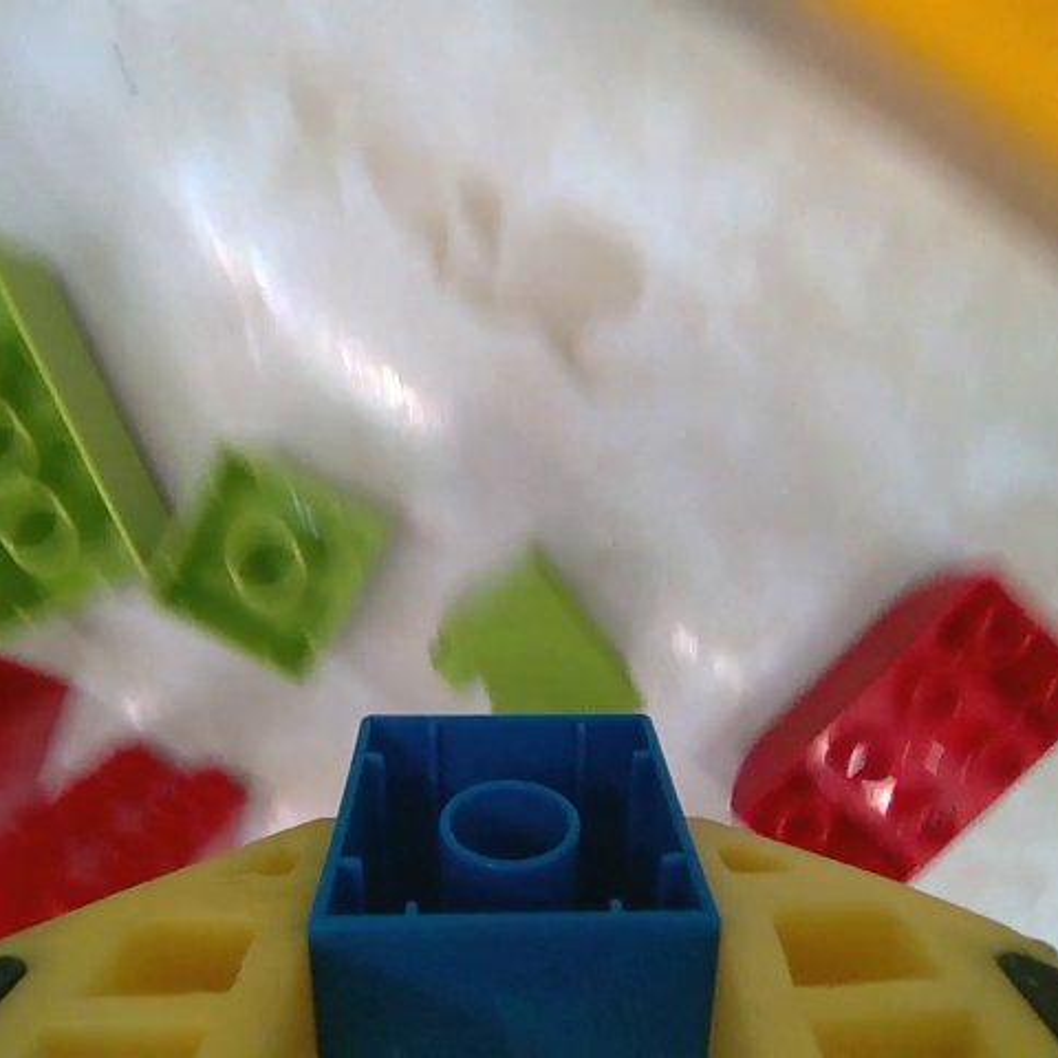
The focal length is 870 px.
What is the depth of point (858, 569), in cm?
16.8
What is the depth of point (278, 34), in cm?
16.1
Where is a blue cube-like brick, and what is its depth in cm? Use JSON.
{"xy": [543, 959], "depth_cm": 6.6}
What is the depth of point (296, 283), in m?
0.165
